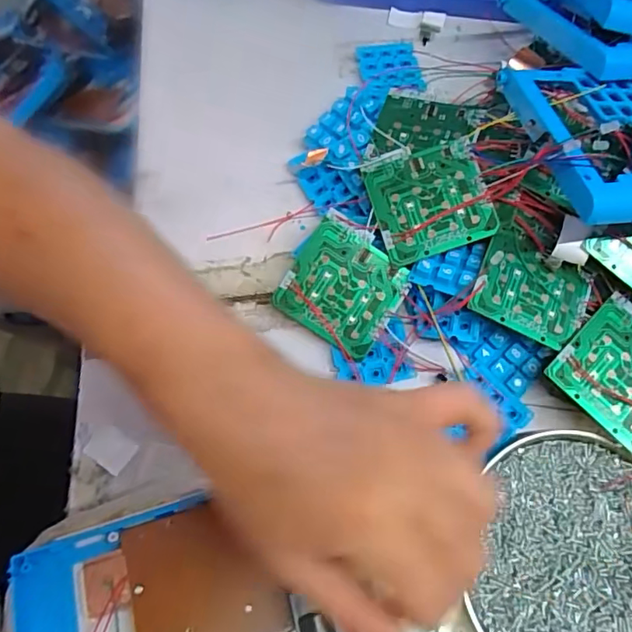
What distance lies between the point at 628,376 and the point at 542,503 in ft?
0.301

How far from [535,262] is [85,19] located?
0.817 metres

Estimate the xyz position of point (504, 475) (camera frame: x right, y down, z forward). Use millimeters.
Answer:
(114, 96, 306)

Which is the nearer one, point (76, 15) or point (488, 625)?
point (488, 625)

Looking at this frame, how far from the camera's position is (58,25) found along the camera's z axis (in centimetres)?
83.7

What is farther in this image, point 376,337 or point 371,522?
point 376,337

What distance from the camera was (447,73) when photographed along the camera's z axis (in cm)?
36.9

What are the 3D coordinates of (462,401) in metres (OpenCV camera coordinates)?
(0.064, 0.037, 0.220)

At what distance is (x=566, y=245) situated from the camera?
0.305m

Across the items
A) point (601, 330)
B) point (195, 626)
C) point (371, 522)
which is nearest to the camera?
point (371, 522)

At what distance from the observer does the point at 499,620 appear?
280mm

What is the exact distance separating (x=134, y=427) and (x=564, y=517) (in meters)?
0.266

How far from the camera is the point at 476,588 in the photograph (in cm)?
28.8

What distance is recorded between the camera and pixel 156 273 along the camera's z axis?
0.257 meters

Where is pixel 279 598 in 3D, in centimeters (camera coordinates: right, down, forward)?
(-1.6, 14.2, 27.3)

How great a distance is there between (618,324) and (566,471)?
0.096 metres

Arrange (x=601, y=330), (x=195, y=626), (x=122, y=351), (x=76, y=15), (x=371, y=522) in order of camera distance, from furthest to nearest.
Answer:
1. (x=76, y=15)
2. (x=601, y=330)
3. (x=195, y=626)
4. (x=122, y=351)
5. (x=371, y=522)

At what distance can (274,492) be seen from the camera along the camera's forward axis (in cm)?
19.3

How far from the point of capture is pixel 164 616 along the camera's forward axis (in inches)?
10.60

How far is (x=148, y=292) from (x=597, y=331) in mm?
255

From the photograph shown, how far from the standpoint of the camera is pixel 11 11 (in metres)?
0.832

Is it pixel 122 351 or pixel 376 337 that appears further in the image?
pixel 376 337
